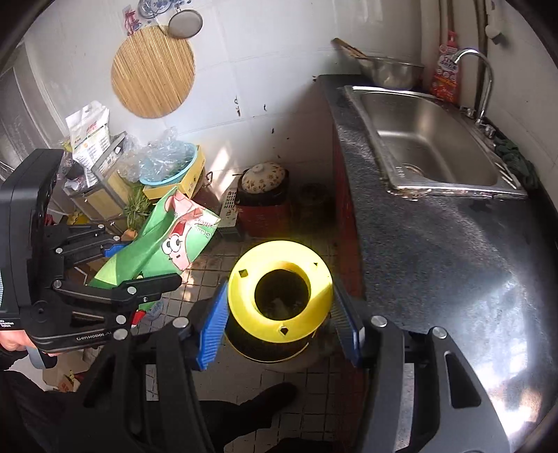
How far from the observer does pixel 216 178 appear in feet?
4.104

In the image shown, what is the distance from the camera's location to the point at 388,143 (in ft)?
2.068

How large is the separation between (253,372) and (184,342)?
97.6 cm

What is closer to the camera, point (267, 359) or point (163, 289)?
point (163, 289)

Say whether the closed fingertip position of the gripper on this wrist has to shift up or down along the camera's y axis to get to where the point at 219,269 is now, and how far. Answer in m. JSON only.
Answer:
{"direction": "down", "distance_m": 0.198}

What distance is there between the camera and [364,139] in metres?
0.385

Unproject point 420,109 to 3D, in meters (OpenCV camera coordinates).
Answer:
(0.477, -0.406, 0.532)

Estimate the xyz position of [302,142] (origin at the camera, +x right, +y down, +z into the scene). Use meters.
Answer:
(0.107, -0.428, 1.009)

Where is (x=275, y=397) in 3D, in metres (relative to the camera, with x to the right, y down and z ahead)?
(-0.021, 0.689, 0.668)

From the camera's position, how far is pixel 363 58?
490 mm

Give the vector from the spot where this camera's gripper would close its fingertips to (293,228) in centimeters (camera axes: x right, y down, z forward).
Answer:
(6.9, -3.6, 108.1)

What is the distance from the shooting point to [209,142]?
1.035m

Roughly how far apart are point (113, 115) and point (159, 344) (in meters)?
1.372

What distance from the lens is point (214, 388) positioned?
2.532 ft

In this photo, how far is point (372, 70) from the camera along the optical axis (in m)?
0.507

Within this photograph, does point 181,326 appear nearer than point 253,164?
Yes

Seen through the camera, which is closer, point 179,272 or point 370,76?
point 179,272

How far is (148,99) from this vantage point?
0.767 m

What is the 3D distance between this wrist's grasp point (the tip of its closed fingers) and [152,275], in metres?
0.108

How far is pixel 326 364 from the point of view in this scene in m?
0.783

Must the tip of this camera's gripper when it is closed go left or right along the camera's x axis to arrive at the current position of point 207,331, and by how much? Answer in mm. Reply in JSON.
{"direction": "left", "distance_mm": 30}

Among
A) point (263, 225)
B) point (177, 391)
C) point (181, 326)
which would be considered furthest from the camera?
point (263, 225)

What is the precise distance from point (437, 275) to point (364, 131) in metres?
0.329

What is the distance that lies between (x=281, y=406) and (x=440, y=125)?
120.8 cm

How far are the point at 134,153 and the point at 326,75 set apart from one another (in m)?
0.986

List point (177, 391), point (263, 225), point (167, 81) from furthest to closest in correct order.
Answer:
1. point (263, 225)
2. point (167, 81)
3. point (177, 391)

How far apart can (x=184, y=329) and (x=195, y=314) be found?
0.013 m
